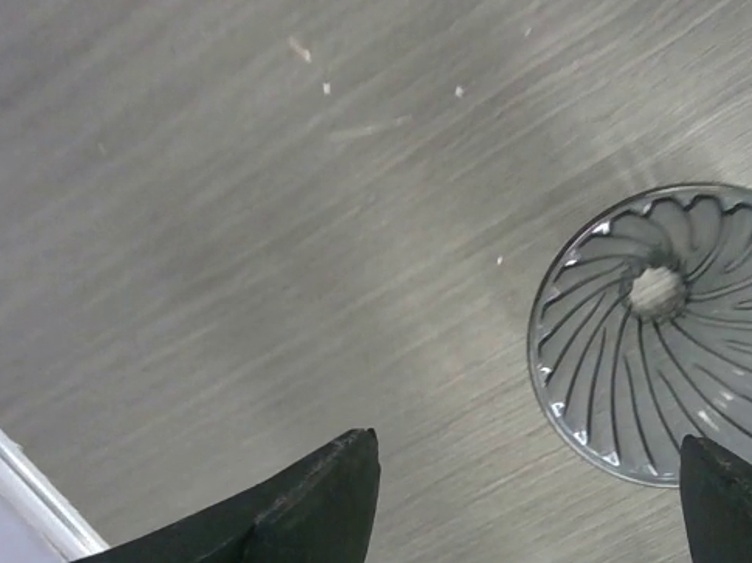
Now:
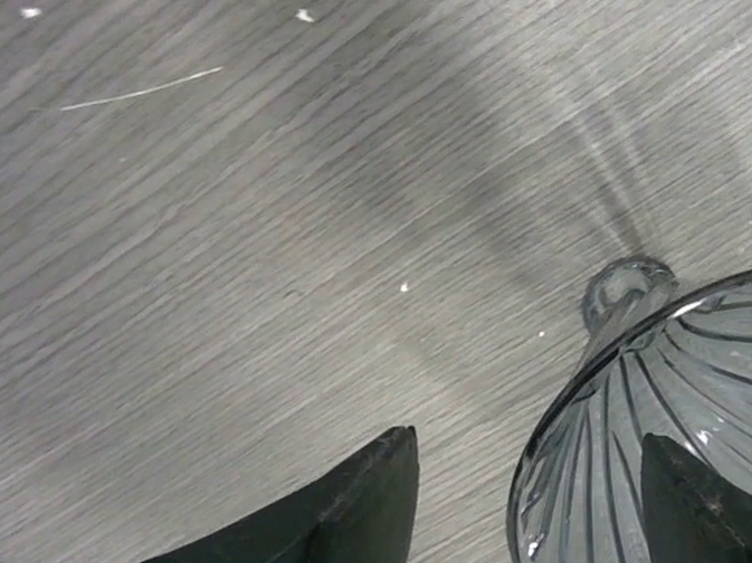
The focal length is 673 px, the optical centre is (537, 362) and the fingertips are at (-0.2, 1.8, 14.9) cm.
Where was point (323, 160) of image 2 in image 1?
[460, 172]
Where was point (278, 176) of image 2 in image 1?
[432, 180]
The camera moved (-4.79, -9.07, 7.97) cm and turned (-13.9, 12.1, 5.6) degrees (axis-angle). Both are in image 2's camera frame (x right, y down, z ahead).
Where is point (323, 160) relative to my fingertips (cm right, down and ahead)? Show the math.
Match in image 1: (460, 172)
Lens distortion: small
With the camera's turn undone = (460, 172) rotated by (13.9, -12.1, -5.6) degrees = (262, -21)
Disparity in y = -21 - 160 = -181 px
Pixels from centre = -21 - 362 = -383 px
Depth = (focal length * move down - pixels from centre * move ahead) / disparity = (673 * (-9.07) - (-383) * 7.97) / (-181) = (-6104.11 - (-3052.51)) / (-181) = -3051.6 / (-181) = 16.9 cm
Right of the camera = (x - centre x) * depth / focal length = (323 - 537) * 16.9 / 673 = -5.4 cm
Down from the camera = (y - centre y) * depth / focal length = (160 - 362) * 16.9 / 673 = -5.1 cm
Offset = (right, down, depth) - fingertips = (-5.4, -5.1, 16.9) - (-0.2, 1.8, 14.9) = (-5.2, -6.9, 2.0) cm
Between the fingers? no
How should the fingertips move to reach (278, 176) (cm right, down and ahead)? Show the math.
Match in image 1: (432, 180)
Lens distortion: small
With the camera's turn undone = (432, 180) rotated by (13.9, -12.1, -5.6) degrees = (229, -10)
Disparity in y = -10 - 176 = -186 px
Pixels from centre = -10 - 362 = -372 px
Depth = (focal length * move down - pixels from centre * move ahead) / disparity = (673 * (-9.07) - (-372) * 7.97) / (-186) = (-6104.11 - (-2964.84)) / (-186) = -3139.27 / (-186) = 16.9 cm
Right of the camera = (x - centre x) * depth / focal length = (278 - 537) * 16.9 / 673 = -6.5 cm
Down from the camera = (y - centre y) * depth / focal length = (176 - 362) * 16.9 / 673 = -4.7 cm
Offset = (right, down, depth) - fingertips = (-6.5, -4.7, 16.9) - (-0.2, 1.8, 14.9) = (-6.3, -6.5, 2.0) cm
Between the fingers? no
